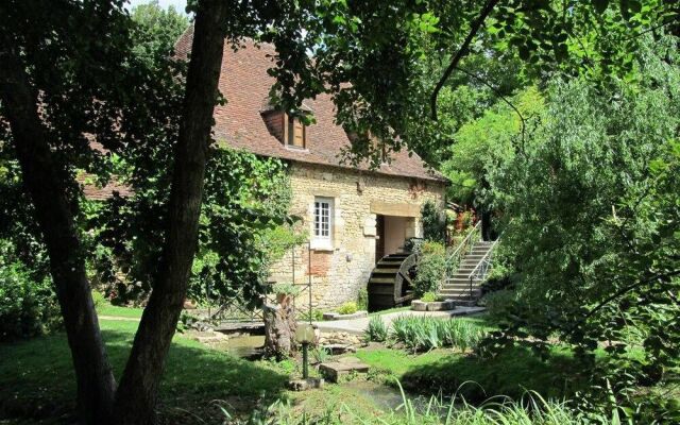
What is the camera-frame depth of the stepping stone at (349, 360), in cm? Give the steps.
Opposite edges: (338, 359), (360, 359)
Actual size parallel to the image plane ≈ 34.4 cm
Size in pixels = 360 - 338 = 22 px
Focal length ≈ 590 px
Depth = focal length * actual size / size in pixels = 590 * 34.4 / 22 = 922.5 cm
